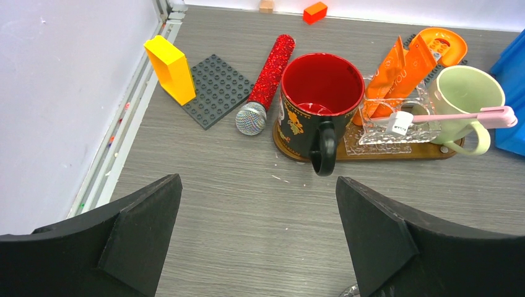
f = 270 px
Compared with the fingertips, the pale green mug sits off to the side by 308 mm right.
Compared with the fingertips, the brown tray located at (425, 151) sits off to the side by 257 mm right.
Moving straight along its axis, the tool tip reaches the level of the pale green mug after 238 mm.
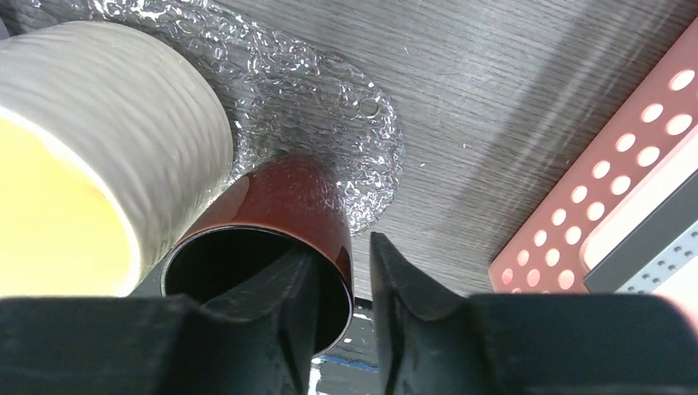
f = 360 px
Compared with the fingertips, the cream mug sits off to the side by 69 mm left.
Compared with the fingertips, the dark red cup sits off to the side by 21 mm left.
